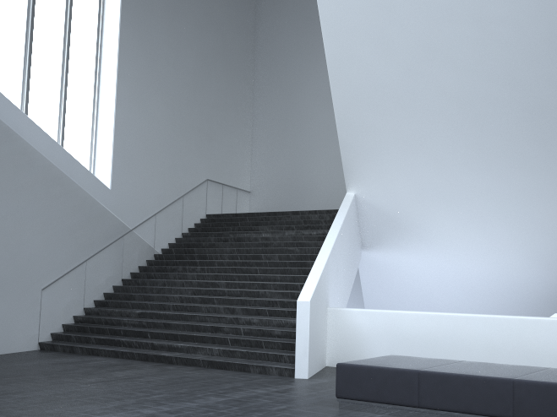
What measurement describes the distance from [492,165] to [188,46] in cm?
1140

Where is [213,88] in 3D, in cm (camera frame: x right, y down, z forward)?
(-206, -385, 2415)

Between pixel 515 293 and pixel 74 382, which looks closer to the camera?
pixel 74 382

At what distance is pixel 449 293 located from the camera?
18.9 metres

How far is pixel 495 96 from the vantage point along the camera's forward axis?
1311 centimetres

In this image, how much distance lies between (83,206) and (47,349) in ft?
11.2

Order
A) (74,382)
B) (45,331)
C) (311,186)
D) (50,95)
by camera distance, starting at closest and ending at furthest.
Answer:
(74,382)
(45,331)
(50,95)
(311,186)

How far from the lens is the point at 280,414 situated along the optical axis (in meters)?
9.01

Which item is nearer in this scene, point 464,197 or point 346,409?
point 346,409

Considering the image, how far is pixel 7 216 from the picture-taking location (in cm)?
1549

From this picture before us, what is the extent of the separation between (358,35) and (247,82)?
12960 millimetres

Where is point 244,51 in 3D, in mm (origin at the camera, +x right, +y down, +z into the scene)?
(-1176, -5515, 26468)

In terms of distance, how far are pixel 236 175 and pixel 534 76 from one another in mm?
14703

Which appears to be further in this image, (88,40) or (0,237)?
(88,40)

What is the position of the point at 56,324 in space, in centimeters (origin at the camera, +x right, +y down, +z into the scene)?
(-484, 254, 1689)

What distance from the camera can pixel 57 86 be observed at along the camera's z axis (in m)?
17.9

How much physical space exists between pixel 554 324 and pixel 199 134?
46.4 feet

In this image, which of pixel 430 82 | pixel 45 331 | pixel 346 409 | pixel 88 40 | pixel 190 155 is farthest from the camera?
pixel 190 155

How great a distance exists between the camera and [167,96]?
2145 centimetres

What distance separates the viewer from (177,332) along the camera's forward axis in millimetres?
15249

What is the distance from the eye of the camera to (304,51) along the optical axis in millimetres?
25981

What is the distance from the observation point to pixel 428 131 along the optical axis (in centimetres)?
1484

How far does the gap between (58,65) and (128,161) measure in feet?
9.75
